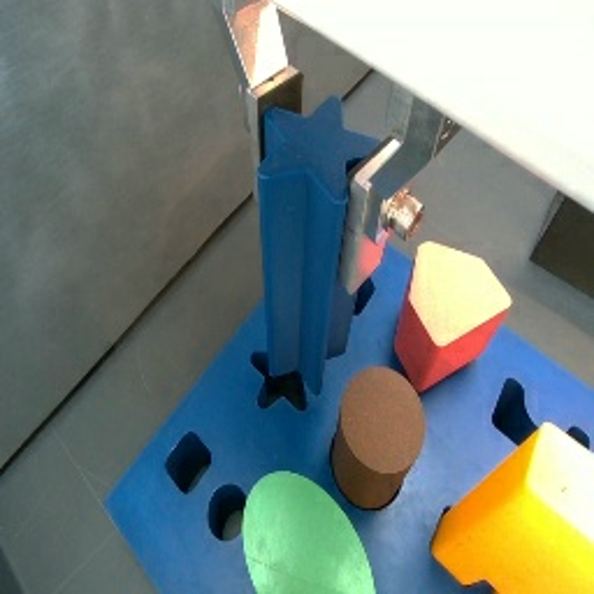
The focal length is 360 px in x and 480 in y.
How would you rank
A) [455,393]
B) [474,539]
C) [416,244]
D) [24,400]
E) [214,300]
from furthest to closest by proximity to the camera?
[416,244], [214,300], [24,400], [455,393], [474,539]

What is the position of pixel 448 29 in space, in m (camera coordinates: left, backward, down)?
(-0.029, -0.066, -0.037)

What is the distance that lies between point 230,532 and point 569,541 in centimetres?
18.9

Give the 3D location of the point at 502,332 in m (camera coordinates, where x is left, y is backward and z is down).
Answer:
(-0.146, -0.248, 0.017)

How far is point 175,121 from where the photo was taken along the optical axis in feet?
1.09

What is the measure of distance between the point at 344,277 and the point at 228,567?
13.5cm

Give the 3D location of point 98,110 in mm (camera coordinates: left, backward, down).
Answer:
(157, -295, -116)

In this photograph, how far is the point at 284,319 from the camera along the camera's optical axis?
163mm

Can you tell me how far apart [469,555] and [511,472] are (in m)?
0.05

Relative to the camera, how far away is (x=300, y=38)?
41.4 cm

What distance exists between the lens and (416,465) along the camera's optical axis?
0.691 feet

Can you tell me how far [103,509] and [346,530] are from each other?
0.21 meters

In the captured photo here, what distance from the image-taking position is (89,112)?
0.954 ft

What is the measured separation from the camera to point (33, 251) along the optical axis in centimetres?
26.8

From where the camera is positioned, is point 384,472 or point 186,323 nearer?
point 384,472

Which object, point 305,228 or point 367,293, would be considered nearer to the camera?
point 305,228

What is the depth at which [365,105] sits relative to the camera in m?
0.46

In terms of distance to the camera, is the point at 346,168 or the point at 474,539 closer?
the point at 346,168

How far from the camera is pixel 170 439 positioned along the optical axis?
221 mm

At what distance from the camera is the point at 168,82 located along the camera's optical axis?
32.8 cm

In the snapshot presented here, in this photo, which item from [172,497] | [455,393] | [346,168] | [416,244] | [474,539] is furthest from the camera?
[416,244]

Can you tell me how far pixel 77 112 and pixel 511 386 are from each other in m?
0.35
